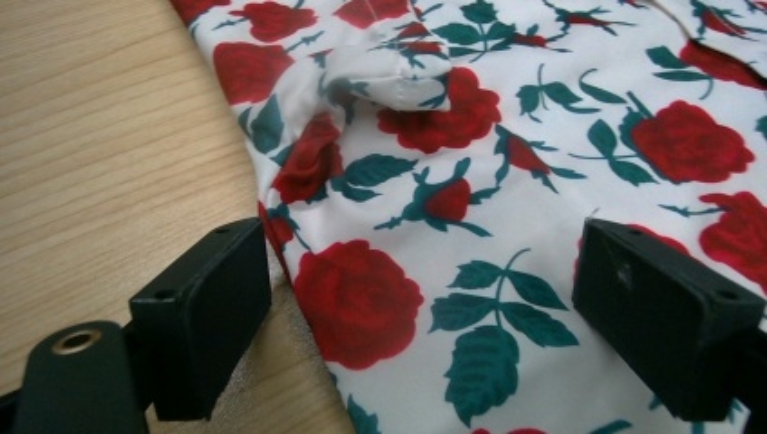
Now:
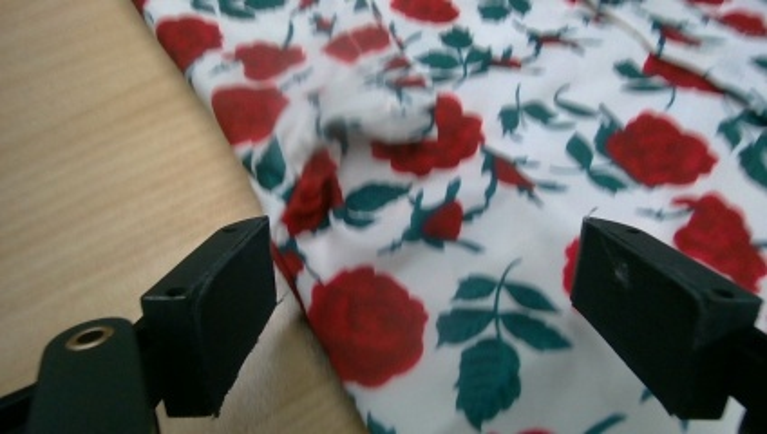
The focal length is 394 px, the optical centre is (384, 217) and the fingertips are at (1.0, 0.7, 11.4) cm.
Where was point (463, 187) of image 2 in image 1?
[473, 167]
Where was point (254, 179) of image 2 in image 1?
[249, 140]
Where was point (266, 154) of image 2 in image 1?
[264, 113]
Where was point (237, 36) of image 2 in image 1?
out of view
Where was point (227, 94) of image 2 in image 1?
[229, 51]
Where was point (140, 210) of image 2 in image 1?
[130, 166]
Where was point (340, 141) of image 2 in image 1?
[345, 109]
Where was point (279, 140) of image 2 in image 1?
[279, 99]
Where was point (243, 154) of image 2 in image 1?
[240, 113]
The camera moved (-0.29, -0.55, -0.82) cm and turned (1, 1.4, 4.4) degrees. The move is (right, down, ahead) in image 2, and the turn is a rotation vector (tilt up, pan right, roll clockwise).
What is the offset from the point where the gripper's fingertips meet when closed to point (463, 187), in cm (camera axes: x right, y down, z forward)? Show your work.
Match in image 1: (473, 167)
Lens distortion: small
Corrected for the turn = (473, 167) rotated by (-1, -1.4, -4.4) degrees = (459, 168)
Parallax in y = 168 − 187 = -19 px
Pixels from centre = 168 − 217 = -49 px
Depth = (focal length × move down − pixels from centre × move ahead) / parallax = (394 × (-0.55) − (-49) × (-0.82)) / (-19) = (-216.7 − 40.18) / (-19) = -256.88 / (-19) = 13.5 cm
Right of the camera = (x − centre x) × depth / focal length = (463 − 384) × 13.5 / 394 = 2.7 cm
Down from the camera = (y − centre y) × depth / focal length = (187 − 217) × 13.5 / 394 = -1.0 cm
Offset = (right, down, depth) − fingertips = (2.7, -1.0, 13.5) − (1.0, 0.7, 11.4) = (1.7, -1.7, 2.1) cm
If I closed now, would that point be between the fingertips? no
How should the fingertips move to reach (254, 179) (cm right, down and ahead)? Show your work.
Match in image 1: (249, 140)
Lens distortion: small
Corrected for the turn = (249, 140) rotated by (-1, -1.4, -4.4) degrees = (233, 157)
Parallax in y = 157 − 179 = -22 px
Pixels from centre = 157 − 217 = -60 px
Depth = (focal length × move down − pixels from centre × move ahead) / parallax = (394 × (-0.55) − (-60) × (-0.82)) / (-22) = (-216.7 − 49.2) / (-22) = -265.9 / (-22) = 12.1 cm
Right of the camera = (x − centre x) × depth / focal length = (254 − 384) × 12.1 / 394 = -4.0 cm
Down from the camera = (y − centre y) × depth / focal length = (179 − 217) × 12.1 / 394 = -1.2 cm
Offset = (right, down, depth) − fingertips = (-4.0, -1.2, 12.1) − (1.0, 0.7, 11.4) = (-5.0, -1.9, 0.7) cm
If I closed now, would that point be between the fingertips? maybe
